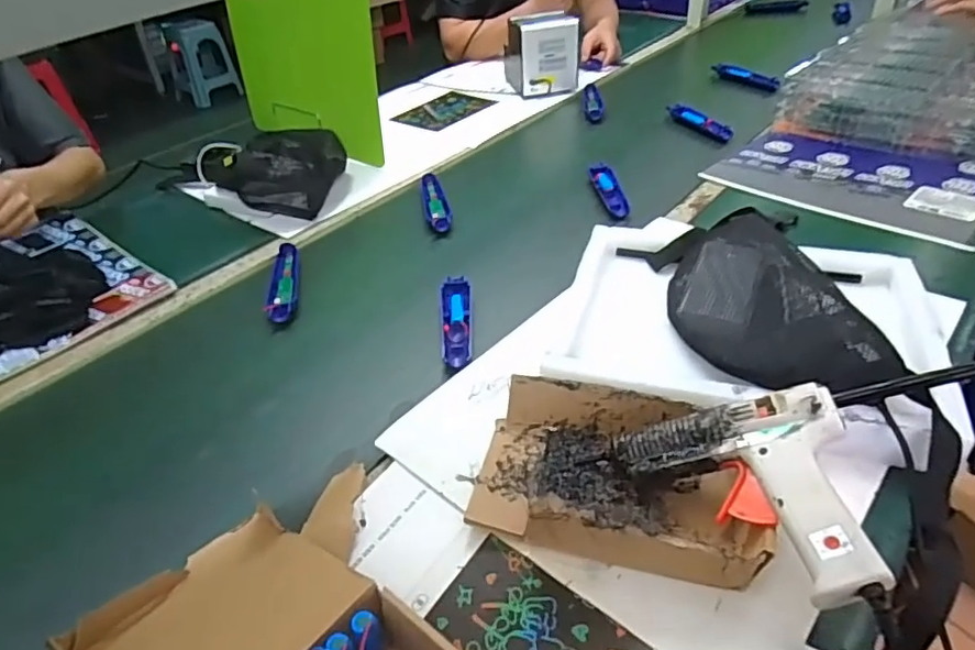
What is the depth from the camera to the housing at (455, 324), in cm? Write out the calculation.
Edges: (455, 277), (458, 370)
True size across the view ≈ 11.2 cm
Size in pixels = √((458 − 455)² + (370 − 277)²) = 93 px
Focal length ≈ 620 px
Depth = focal length × true size / size in pixels = 620 × 11.2 / 93 = 74.7 cm
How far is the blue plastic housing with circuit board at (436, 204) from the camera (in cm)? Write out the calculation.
Edges: (431, 173), (441, 236)
True size across the view ≈ 10.1 cm
Size in pixels = √((441 − 431)² + (236 − 173)²) = 64 px
Depth = focal length × true size / size in pixels = 620 × 10.1 / 64 = 97.8 cm
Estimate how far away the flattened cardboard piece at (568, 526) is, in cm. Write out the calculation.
Edges: (477, 475), (775, 540)
True size across the view ≈ 25.5 cm
Size in pixels = √((775 − 477)² + (540 − 475)²) = 305 px
Depth = focal length × true size / size in pixels = 620 × 25.5 / 305 = 51.8 cm
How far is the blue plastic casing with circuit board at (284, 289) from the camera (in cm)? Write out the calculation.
Edges: (294, 244), (277, 327)
True size across the view ≈ 11.4 cm
Size in pixels = √((294 − 277)² + (327 − 244)²) = 85 px
Depth = focal length × true size / size in pixels = 620 × 11.4 / 85 = 83.2 cm
